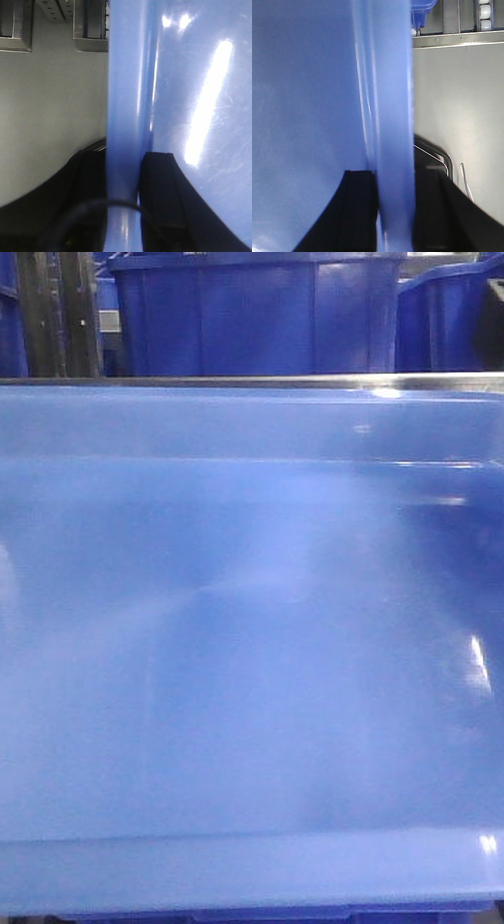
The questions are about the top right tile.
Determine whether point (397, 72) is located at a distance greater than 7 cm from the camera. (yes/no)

yes

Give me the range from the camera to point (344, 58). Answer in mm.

Close to 165 mm.

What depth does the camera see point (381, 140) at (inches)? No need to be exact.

It's 4 in away.

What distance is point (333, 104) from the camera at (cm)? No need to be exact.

Point (333, 104) sits about 17 cm away.

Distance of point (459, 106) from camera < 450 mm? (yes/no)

no

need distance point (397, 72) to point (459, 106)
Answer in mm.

It comes to 967 mm.

